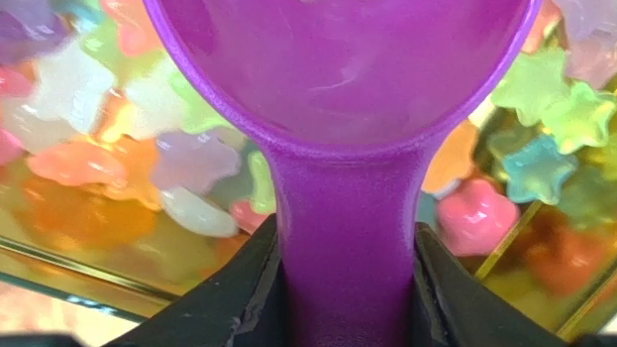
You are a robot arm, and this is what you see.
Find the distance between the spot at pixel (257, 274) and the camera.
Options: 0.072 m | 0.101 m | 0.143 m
0.101 m
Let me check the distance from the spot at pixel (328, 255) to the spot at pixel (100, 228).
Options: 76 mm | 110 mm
76 mm
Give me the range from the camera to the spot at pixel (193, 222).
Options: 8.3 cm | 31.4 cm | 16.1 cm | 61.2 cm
16.1 cm
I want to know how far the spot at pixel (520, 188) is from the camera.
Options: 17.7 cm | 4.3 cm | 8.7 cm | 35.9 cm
17.7 cm
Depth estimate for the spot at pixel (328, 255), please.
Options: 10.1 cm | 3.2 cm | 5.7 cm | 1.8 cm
10.1 cm
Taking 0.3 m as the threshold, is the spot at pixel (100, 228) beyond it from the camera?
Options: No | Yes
No
